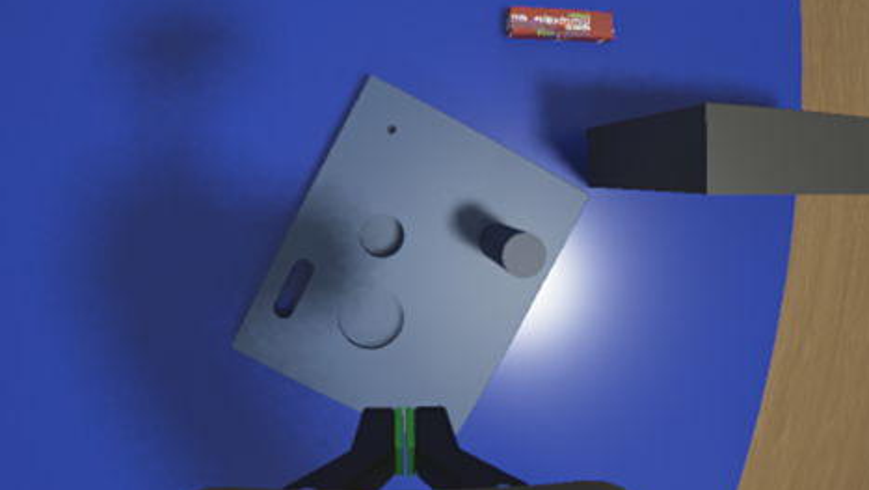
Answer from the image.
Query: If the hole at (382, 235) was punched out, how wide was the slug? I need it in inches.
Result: 0.9
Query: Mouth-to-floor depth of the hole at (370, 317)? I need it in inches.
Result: 0.2
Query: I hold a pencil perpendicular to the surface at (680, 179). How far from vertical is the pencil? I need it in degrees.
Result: 90
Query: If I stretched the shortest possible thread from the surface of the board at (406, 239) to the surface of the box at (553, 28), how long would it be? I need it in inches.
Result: 2.1
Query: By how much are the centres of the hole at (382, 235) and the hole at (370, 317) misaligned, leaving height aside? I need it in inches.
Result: 1.6
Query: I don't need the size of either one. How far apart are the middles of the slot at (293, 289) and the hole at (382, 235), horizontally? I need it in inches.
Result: 2.0
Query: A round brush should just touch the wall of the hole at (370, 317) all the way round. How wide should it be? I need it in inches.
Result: 1.3
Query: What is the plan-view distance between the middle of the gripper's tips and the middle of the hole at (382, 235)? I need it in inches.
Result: 1.5
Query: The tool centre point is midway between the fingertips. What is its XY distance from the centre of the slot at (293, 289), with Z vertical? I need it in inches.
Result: 2.0
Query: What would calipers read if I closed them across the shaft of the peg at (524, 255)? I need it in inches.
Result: 0.7
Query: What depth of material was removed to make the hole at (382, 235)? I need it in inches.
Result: 0.5
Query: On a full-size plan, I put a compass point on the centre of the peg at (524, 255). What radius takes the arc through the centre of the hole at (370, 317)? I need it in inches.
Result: 2.9
